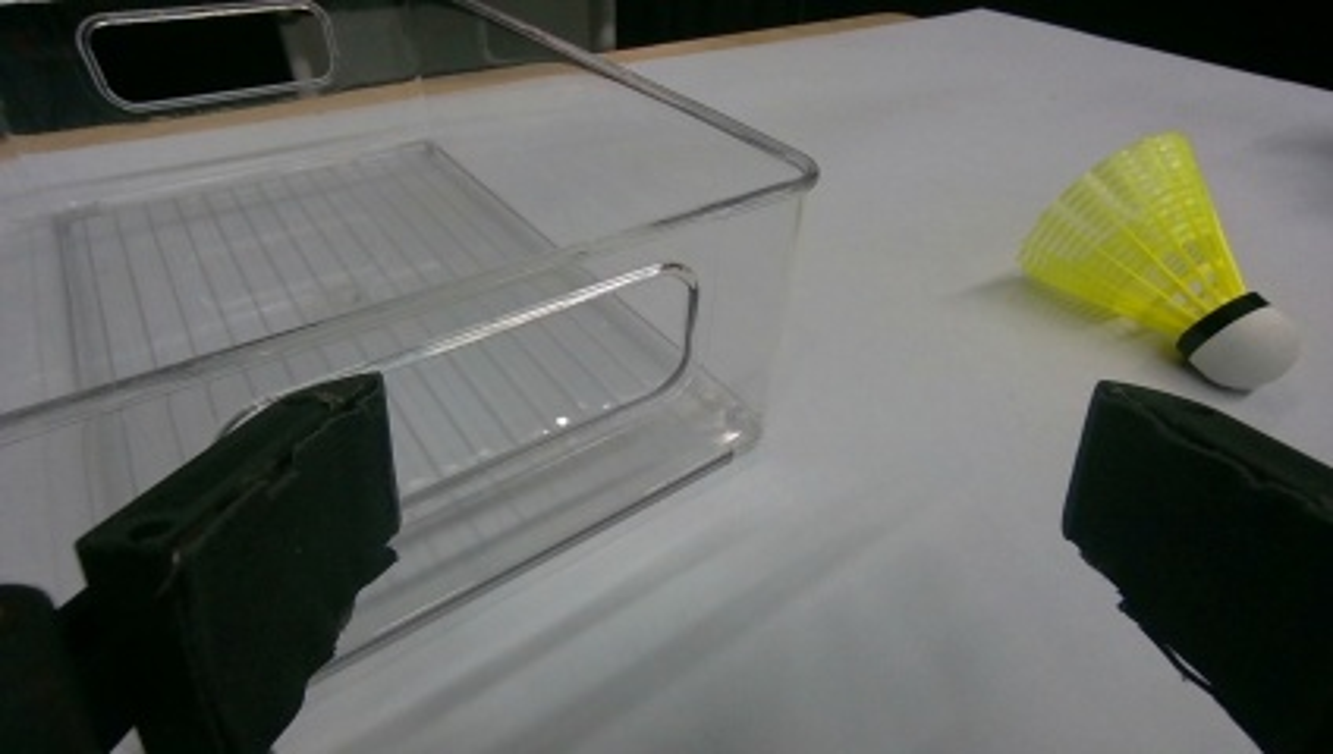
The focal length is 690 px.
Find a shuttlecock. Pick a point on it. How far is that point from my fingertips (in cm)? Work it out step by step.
Where the fingertips would meet: pixel (724, 422), depth ≈ 11.4 cm
Shuttlecock: pixel (1127, 246), depth ≈ 22.4 cm
Forward = object depth − fingertip depth = 22.4 − 11.4 = 11.0 cm
Right of the fingertips ≈ 14.2 cm
Down from the fingertips ≈ -5.1 cm
Distance = √(forward² + right² + down²) = √(11.0² + 14.2² + (-5.1)²) = 18.7 cm
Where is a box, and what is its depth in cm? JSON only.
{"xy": [448, 212], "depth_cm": 28.4}
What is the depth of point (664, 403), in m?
0.201
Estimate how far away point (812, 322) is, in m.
0.237
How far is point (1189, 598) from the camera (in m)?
0.073
